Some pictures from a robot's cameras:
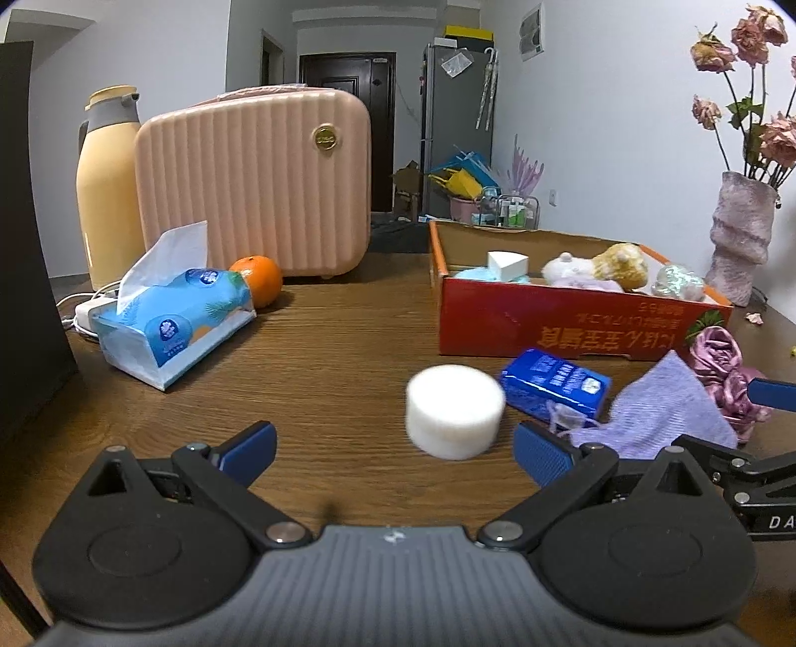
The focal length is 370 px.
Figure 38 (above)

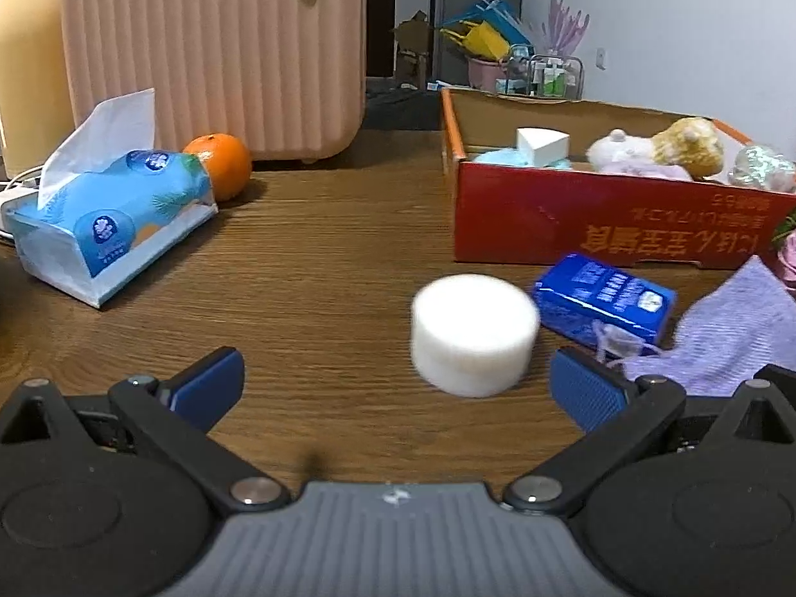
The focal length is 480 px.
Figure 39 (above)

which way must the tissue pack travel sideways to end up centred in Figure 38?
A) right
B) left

A

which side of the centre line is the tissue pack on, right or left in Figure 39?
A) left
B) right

A

